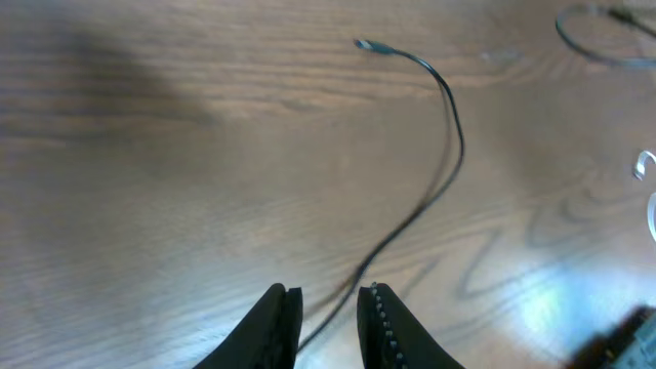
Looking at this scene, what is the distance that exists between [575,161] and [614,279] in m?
0.187

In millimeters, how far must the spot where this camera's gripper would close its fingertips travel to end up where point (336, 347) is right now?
221

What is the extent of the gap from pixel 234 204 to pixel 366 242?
130 mm

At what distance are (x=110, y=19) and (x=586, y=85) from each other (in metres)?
0.701

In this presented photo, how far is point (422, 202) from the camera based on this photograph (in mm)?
363

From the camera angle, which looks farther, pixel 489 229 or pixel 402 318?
pixel 489 229

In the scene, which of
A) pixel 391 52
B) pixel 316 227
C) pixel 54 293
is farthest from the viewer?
pixel 391 52

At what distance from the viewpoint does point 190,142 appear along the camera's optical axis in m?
0.268

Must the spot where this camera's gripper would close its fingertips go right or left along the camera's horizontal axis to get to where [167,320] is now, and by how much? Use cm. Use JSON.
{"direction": "left", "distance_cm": 11.6}

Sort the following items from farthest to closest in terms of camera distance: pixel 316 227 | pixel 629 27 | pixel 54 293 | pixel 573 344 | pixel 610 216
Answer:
1. pixel 629 27
2. pixel 610 216
3. pixel 573 344
4. pixel 316 227
5. pixel 54 293

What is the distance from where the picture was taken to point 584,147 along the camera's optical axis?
53.6cm

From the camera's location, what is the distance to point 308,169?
0.310m

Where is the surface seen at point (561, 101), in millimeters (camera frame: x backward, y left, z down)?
(-529, -370, -133)

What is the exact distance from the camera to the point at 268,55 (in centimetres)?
31.4

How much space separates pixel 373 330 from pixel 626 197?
68.6 cm

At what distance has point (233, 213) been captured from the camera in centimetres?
27.2

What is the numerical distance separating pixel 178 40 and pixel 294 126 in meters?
0.121

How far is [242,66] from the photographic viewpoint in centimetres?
30.0

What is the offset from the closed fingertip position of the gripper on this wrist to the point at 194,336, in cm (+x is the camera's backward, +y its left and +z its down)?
(-14.7, 9.9, 7.8)

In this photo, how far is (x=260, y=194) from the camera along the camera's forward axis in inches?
11.23

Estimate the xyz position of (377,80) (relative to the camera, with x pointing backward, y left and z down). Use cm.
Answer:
(-36.8, -5.2, -11.5)

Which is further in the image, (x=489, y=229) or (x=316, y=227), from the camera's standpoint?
(x=489, y=229)

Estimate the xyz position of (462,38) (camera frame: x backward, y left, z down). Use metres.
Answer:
(-0.450, -0.180, -0.199)

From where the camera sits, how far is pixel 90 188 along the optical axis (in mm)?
232

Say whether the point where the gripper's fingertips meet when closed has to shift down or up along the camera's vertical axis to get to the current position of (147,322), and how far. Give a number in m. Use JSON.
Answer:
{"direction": "down", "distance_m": 0.063}

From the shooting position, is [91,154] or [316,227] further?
[316,227]

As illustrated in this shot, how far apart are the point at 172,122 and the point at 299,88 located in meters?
0.120
